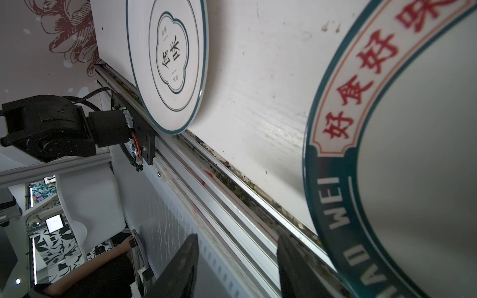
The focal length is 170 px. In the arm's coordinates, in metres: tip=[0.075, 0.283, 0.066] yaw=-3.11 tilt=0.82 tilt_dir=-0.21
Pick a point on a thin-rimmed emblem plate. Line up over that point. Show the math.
Thin-rimmed emblem plate: pixel (170, 64)
Where the gripper would land: (285, 200)
Offset right in the image ≈ -0.148 m
Offset up in the image ≈ 0.105 m
Image right, in the arm's axes = (cos(yaw), sin(yaw)) = (cos(-3.11), sin(-3.11)) = (-1.000, -0.032)
Image up, in the arm's axes = (-sin(yaw), cos(yaw)) = (0.032, -1.000)
Move = offset right * image right + offset up * image up = -0.148 * (-1.000, -0.032) + 0.105 * (0.032, -1.000) = (0.151, -0.100) m
Goal = tip + move = (0.075, 0.283) + (0.151, -0.100) = (0.226, 0.183) m
Distance to move = sqrt(0.151^2 + (-0.100)^2) = 0.181 m
Lined up to begin with (within 0.02 m)? 0.181 >= 0.02, so no
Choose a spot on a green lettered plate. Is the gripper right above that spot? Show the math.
Green lettered plate: pixel (413, 180)
Where the gripper would land: (285, 200)
Offset right in the image ≈ 0.061 m
Offset up in the image ≈ 0.040 m
Image right, in the arm's axes = (cos(yaw), sin(yaw)) = (cos(-3.11), sin(-3.11)) = (-1.000, -0.032)
Image up, in the arm's axes = (-sin(yaw), cos(yaw)) = (0.032, -1.000)
Move = offset right * image right + offset up * image up = 0.061 * (-1.000, -0.032) + 0.040 * (0.032, -1.000) = (-0.060, -0.042) m
Goal = tip + move = (0.075, 0.283) + (-0.060, -0.042) = (0.015, 0.241) m
Distance to move = sqrt((-0.060)^2 + (-0.042)^2) = 0.073 m
Lined up (within 0.02 m)? 0.073 >= 0.02, so no
